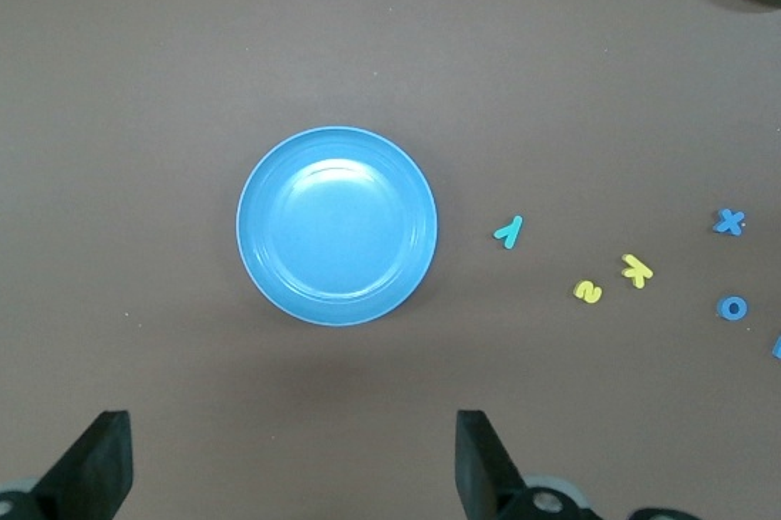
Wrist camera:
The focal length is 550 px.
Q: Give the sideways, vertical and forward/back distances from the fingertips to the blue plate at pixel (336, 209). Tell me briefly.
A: That's 2 cm right, 3 cm up and 40 cm forward.
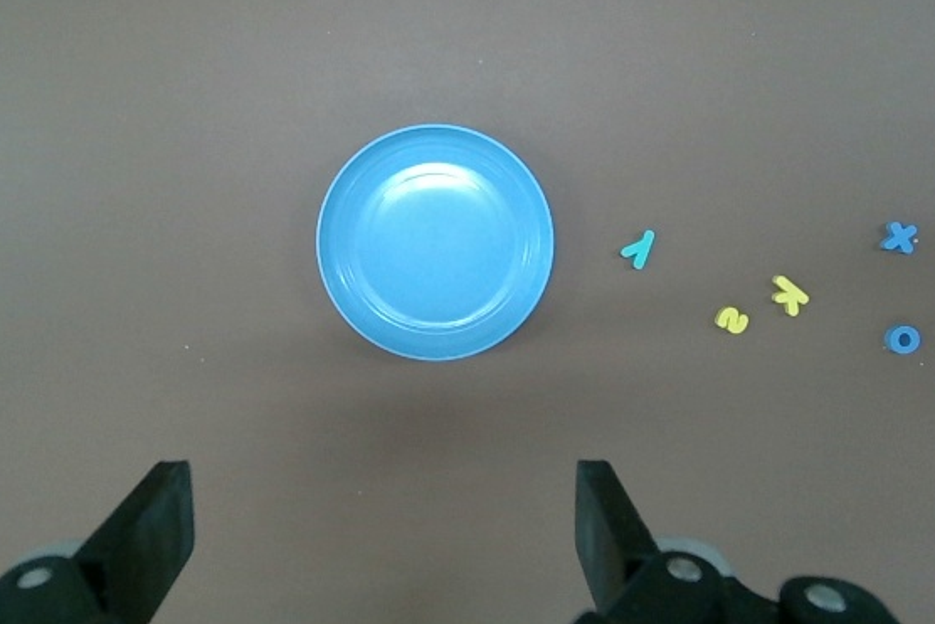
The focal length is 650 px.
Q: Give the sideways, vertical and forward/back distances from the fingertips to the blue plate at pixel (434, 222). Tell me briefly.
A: That's 2 cm right, 3 cm up and 40 cm forward.
